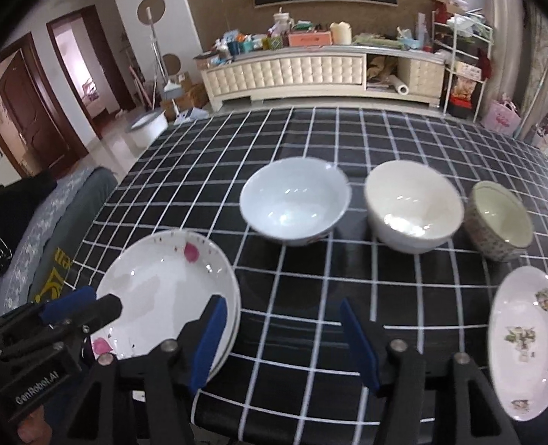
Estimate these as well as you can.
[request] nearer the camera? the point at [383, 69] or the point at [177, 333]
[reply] the point at [177, 333]
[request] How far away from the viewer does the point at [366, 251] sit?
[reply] 8.8 in
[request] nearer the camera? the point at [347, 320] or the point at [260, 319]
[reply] the point at [347, 320]
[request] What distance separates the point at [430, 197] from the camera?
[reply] 8.4 in
